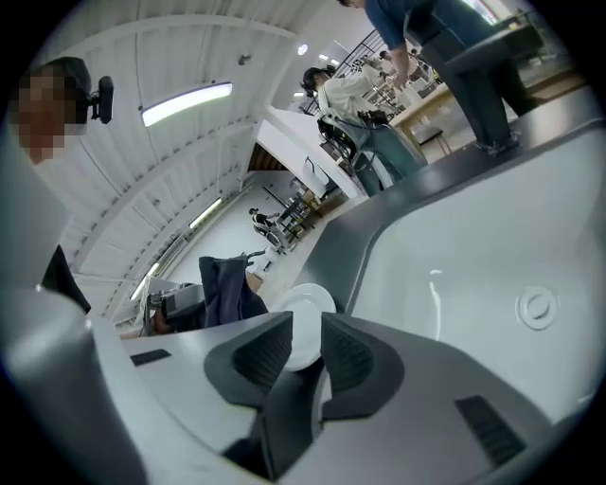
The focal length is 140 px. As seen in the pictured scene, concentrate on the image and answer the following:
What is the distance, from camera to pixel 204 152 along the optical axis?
6.908ft

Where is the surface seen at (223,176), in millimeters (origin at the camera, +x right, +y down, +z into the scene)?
(-2228, -1763, 3379)

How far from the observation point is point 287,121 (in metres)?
2.319

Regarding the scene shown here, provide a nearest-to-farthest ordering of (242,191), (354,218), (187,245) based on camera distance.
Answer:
(354,218) < (187,245) < (242,191)

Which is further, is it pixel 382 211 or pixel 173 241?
pixel 173 241

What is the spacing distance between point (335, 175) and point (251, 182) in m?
3.217

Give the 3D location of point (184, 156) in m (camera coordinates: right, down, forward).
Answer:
(-1.892, -1.317, 1.622)

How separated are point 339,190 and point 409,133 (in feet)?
7.565

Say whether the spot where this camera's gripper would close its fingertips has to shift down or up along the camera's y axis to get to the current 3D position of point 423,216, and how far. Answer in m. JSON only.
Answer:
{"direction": "up", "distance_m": 0.084}

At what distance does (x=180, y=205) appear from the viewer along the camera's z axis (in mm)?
2528

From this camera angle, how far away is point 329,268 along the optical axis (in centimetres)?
24.1

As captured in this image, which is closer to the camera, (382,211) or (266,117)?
(382,211)

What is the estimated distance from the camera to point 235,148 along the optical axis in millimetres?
2886

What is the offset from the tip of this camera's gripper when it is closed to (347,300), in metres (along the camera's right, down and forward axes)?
(0.057, 0.018, 0.054)

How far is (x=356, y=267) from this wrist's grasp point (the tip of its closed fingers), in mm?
114

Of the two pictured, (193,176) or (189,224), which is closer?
(193,176)

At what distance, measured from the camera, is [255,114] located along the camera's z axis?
7.344ft

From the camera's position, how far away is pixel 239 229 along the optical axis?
439.0 cm

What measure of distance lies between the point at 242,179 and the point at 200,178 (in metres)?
1.584

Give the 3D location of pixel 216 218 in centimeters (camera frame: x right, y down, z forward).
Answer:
(-283.2, -73.1, 405.9)

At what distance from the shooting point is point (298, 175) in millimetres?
3390

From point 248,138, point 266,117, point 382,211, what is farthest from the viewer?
point 248,138

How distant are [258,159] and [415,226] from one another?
4.755 meters

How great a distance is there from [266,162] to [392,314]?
4977 millimetres

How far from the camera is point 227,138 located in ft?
7.857

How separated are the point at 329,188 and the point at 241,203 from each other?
9.651 ft

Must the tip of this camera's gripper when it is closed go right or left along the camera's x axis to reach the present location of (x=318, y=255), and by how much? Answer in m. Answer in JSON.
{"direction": "right", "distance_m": 0.035}
